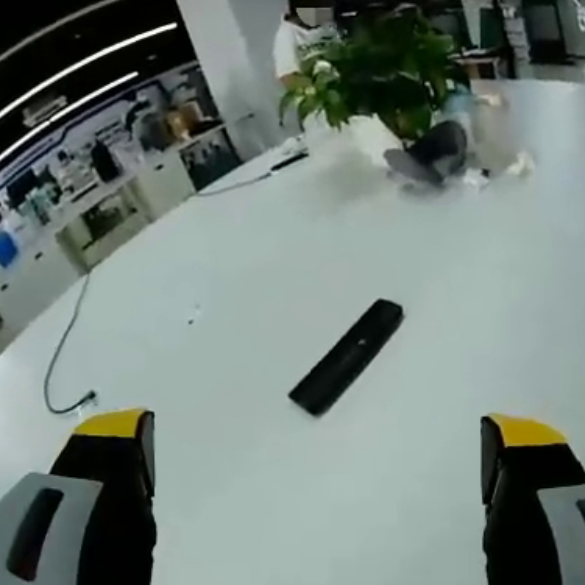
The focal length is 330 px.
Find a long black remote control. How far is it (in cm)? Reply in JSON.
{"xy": [365, 337], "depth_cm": 32.9}
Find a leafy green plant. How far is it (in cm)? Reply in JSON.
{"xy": [393, 69], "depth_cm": 50.9}
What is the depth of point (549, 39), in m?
3.588
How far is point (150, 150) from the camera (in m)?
2.623
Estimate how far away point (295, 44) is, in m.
1.192
